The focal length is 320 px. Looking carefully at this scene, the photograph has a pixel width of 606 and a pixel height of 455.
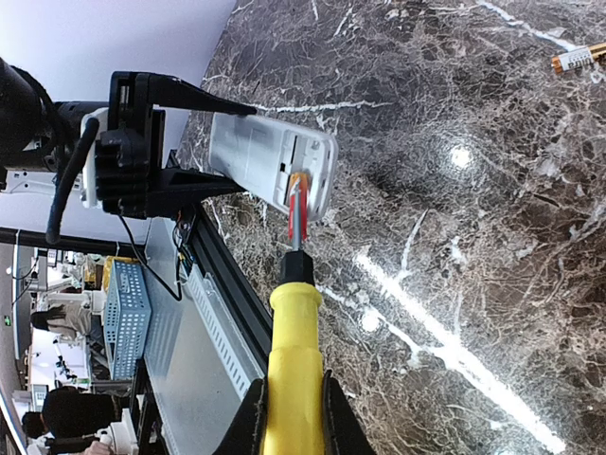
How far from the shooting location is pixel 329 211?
0.951 feet

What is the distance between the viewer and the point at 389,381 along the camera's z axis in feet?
0.706

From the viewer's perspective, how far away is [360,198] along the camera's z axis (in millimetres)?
263

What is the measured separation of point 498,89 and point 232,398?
431 millimetres

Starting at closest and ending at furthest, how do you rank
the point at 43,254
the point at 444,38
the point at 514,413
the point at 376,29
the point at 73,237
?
the point at 514,413 → the point at 444,38 → the point at 376,29 → the point at 73,237 → the point at 43,254

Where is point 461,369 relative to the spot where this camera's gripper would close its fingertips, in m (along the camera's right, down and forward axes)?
(0.106, 0.038, 0.081)

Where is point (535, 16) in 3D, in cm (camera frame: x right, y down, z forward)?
(16.6, -14.5, 14.6)

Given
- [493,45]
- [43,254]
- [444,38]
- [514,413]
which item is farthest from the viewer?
[43,254]

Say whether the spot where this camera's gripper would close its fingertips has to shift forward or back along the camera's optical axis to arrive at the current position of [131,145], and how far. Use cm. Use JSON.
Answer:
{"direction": "forward", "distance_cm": 3.5}

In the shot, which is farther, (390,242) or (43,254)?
(43,254)

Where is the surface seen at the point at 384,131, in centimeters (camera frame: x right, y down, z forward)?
(7.4, -7.9, 24.9)

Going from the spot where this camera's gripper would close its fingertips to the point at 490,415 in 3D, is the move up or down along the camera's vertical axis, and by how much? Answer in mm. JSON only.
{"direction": "down", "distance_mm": 63}

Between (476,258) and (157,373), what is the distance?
70.4 cm

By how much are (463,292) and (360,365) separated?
10.4 cm

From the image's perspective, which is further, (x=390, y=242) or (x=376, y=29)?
(x=376, y=29)

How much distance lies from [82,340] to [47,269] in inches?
93.64

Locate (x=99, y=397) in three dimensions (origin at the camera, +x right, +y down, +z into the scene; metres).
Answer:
(-1.474, 1.283, 1.928)

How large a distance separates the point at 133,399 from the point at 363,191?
0.900 meters

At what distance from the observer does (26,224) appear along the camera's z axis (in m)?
0.612

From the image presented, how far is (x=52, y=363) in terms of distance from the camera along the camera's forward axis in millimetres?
2358

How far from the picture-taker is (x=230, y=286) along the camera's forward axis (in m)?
0.417

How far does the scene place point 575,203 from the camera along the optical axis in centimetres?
13.3

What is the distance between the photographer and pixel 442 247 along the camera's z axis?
200 mm

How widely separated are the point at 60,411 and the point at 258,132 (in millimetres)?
2510

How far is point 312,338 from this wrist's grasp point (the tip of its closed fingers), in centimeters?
1.9

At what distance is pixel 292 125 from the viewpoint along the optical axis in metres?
0.188
